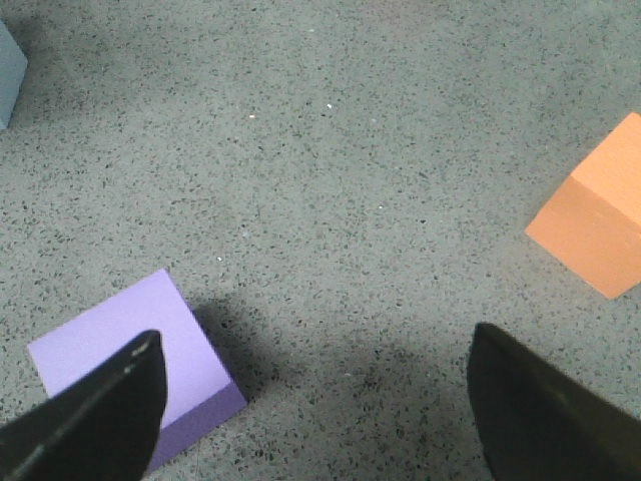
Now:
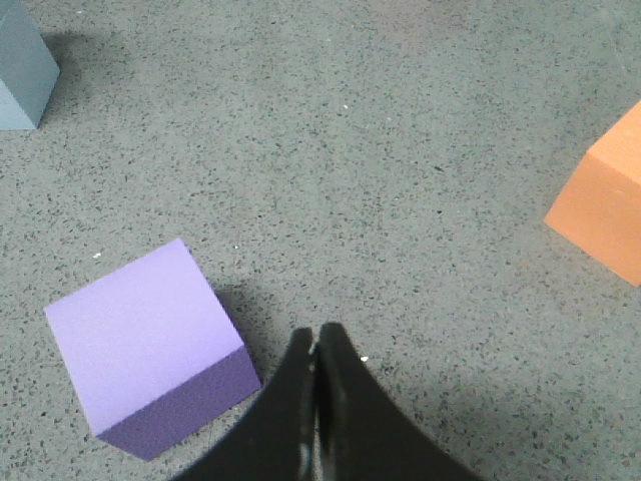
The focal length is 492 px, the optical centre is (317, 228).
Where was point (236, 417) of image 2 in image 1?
[223, 435]
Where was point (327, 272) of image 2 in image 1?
[311, 285]
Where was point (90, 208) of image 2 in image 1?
[68, 217]
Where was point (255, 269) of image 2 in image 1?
[240, 282]
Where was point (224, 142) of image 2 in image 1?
[205, 145]
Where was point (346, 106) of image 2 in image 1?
[329, 106]
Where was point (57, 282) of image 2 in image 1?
[38, 297]
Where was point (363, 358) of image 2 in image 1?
[346, 374]
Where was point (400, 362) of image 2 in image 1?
[382, 377]
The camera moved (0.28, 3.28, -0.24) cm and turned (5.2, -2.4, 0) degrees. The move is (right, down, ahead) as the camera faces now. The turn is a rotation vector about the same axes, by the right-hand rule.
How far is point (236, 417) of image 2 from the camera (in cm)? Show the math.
Same point in image 1: (223, 435)
Lens distortion: small
Without the rotation = (223, 435) rotated by (-5.2, 2.4, 0) degrees = (241, 488)
Shift in y = 488 - 417 = 71 px
Pixels from centre = 488 - 228 = 260 px
Depth = (focal length * move down - pixels from centre * move ahead) / shift = (492 * 3.28 - 260 * (-0.24)) / 71 = (1613.76 - (-62.4)) / 71 = 1676.16 / 71 = 23.6 cm
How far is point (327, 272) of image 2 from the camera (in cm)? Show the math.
Same point in image 1: (311, 285)
Lens distortion: small
Without the rotation = (311, 285) rotated by (-5.2, 2.4, 0) degrees = (332, 331)
Shift in y = 331 - 272 = 59 px
Pixels from centre = 331 - 228 = 103 px
Depth = (focal length * move down - pixels from centre * move ahead) / shift = (492 * 3.28 - 103 * (-0.24)) / 59 = (1613.76 - (-24.72)) / 59 = 1638.48 / 59 = 27.8 cm
